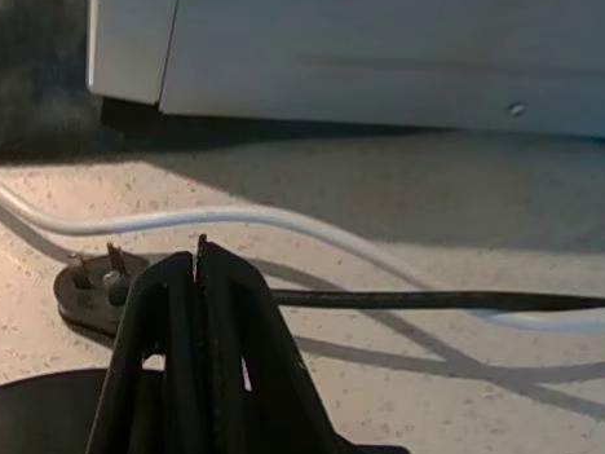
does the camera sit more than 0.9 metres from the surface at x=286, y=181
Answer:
no
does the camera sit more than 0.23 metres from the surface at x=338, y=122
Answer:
yes
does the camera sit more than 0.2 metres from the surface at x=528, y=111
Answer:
yes
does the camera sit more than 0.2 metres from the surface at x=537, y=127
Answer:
yes
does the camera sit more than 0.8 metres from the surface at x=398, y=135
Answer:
no
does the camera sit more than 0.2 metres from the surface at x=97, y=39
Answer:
yes
